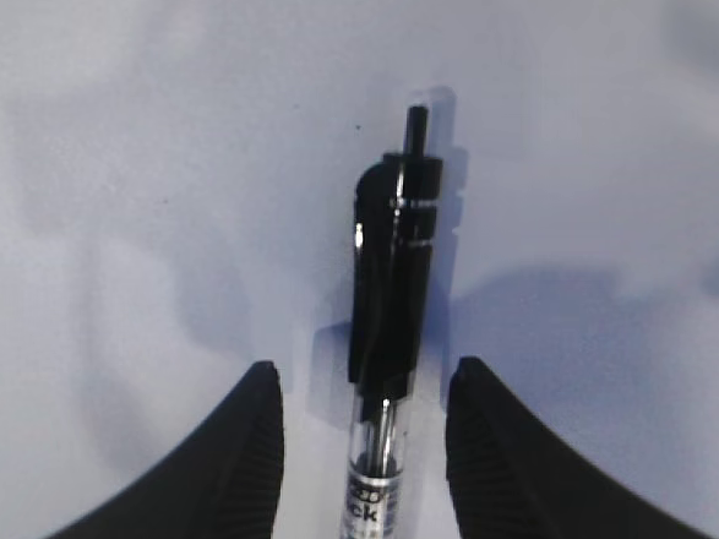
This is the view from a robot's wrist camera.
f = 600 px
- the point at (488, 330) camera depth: 12.4 cm
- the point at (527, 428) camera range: 9.0 cm
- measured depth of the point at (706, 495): 12.7 cm
